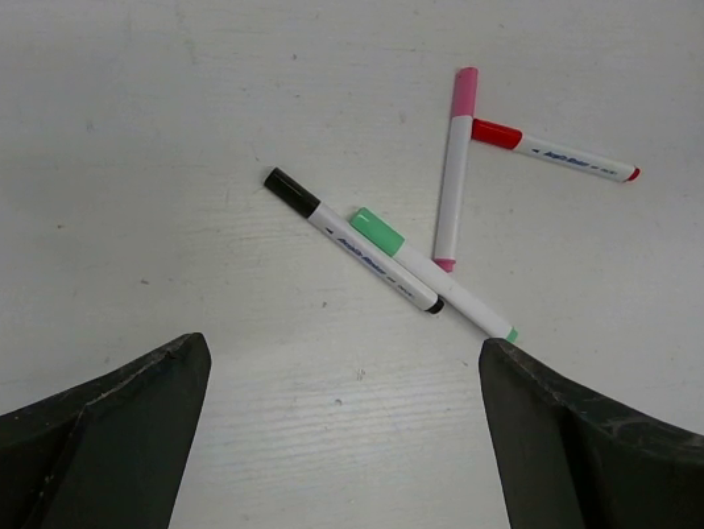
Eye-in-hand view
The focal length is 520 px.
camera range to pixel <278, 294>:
28 cm.
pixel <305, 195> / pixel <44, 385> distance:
16 cm.
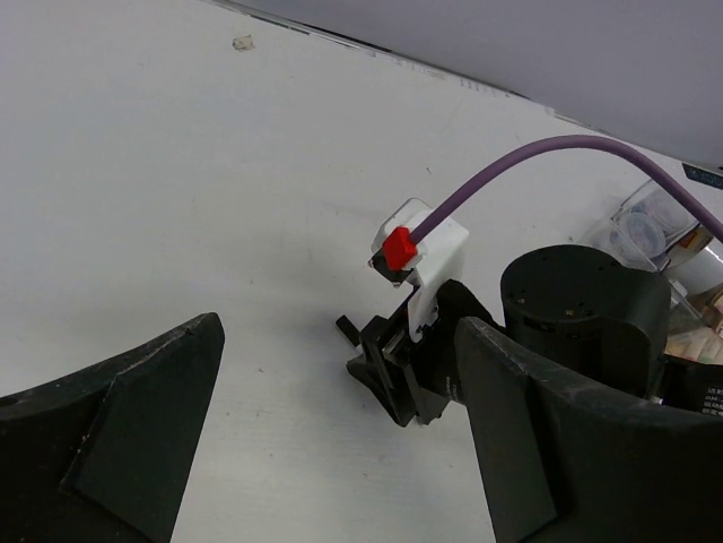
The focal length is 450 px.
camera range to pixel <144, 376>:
9 cm.
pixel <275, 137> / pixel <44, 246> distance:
24 cm.
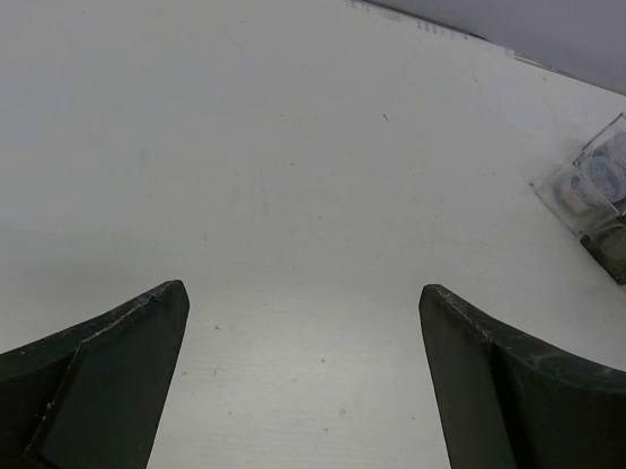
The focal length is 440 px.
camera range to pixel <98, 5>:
46 cm.
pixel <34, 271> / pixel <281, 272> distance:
20 cm.
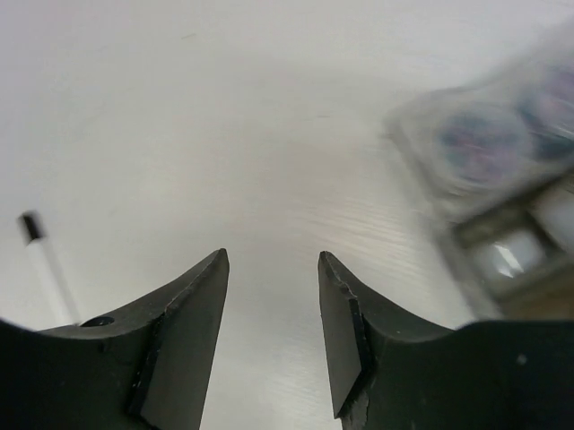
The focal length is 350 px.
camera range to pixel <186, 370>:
9 cm.
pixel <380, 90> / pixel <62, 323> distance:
35 cm.
